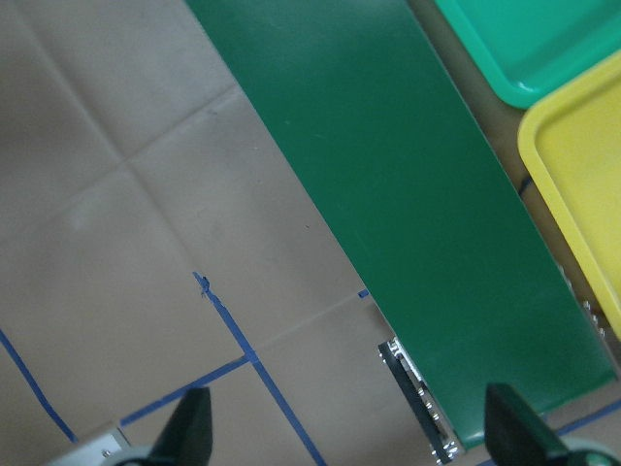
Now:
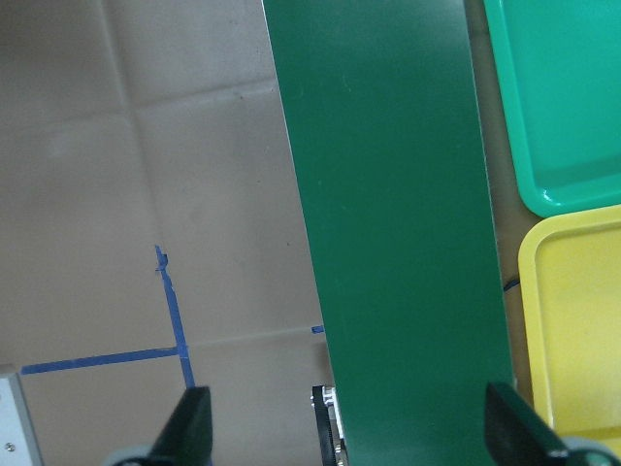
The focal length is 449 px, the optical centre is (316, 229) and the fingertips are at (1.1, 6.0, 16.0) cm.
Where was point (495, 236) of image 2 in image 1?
[490, 145]
